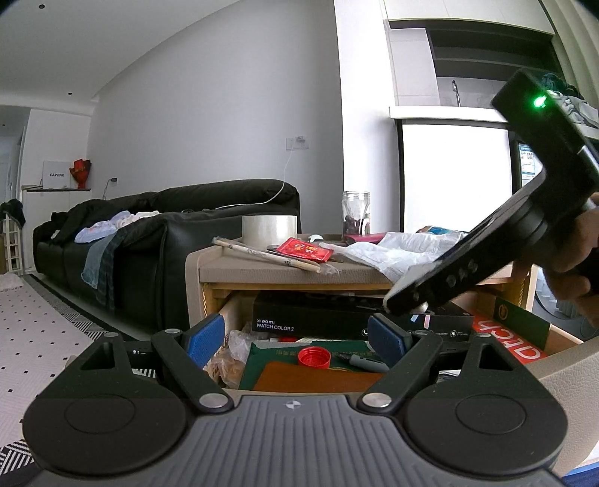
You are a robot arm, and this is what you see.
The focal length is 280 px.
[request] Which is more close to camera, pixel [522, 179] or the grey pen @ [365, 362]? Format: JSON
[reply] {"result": "grey pen @ [365, 362]"}
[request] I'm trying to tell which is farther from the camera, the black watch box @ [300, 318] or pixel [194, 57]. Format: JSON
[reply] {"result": "pixel [194, 57]"}
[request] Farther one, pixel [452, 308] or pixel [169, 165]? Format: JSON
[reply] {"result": "pixel [169, 165]"}
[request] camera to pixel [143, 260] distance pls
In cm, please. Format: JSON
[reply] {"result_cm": 86.8}
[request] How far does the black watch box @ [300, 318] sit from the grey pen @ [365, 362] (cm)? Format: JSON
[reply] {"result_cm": 8.8}
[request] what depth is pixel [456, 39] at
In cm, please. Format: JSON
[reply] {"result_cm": 111.3}
